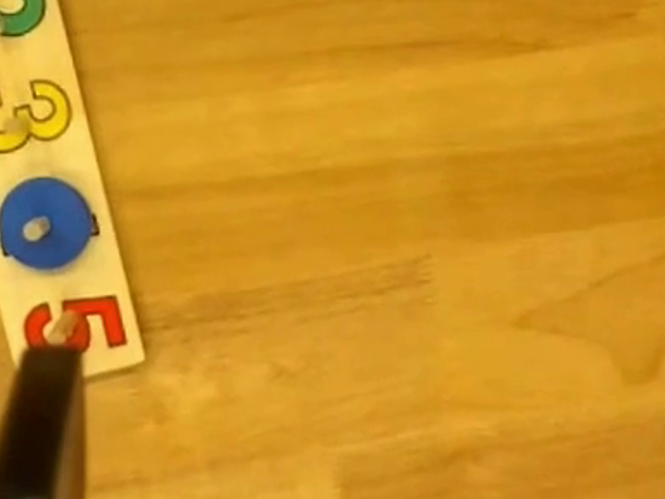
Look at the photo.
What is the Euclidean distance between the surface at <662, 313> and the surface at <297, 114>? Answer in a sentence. Between the surface at <662, 313> and the surface at <297, 114>, the distance is 7.0 inches.
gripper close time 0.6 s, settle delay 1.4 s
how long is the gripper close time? 0.6 s
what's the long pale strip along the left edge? a wooden number peg board
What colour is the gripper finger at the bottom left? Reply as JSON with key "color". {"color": "black"}
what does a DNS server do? It translates domain names into IP addresses so computers can find each other on a network.
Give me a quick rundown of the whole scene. A pale wooden board with painted numerals and pegs lies along the left edge of a wood-grain tabletop, with a blue disc on one of its pegs. A dark gripper finger reaches in at the bottom left, near the red 5. The rest of the table is empty.
